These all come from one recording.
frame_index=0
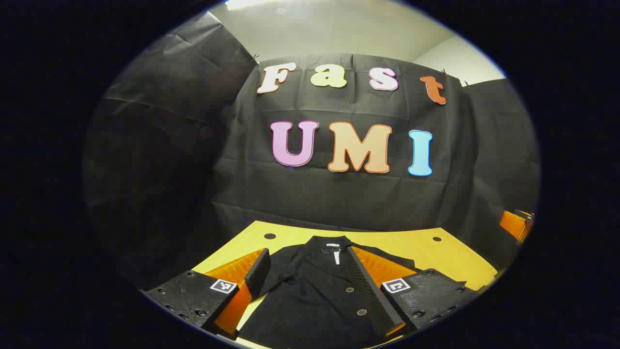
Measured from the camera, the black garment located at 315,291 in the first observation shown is 276 mm away.
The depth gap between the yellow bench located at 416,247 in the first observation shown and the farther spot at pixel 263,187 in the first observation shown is 435 mm.
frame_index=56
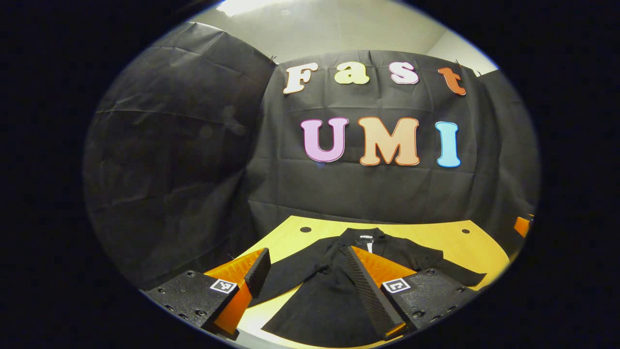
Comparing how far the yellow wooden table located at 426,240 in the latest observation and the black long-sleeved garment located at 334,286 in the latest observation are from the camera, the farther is the yellow wooden table.
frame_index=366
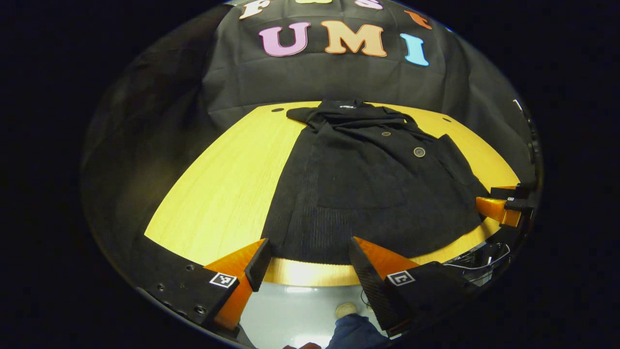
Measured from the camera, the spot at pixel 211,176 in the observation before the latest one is 675 mm away.
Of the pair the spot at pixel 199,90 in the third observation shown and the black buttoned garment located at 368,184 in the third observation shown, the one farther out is the spot at pixel 199,90 in the third observation shown.
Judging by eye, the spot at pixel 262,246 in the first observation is 485 mm from the camera.
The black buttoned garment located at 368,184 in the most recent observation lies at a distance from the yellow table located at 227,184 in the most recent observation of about 206 mm.
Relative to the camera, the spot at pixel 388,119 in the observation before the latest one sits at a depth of 690 mm.
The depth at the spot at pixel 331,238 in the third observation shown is 140 mm.
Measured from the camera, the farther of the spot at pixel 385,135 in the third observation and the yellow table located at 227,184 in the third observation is the spot at pixel 385,135 in the third observation.
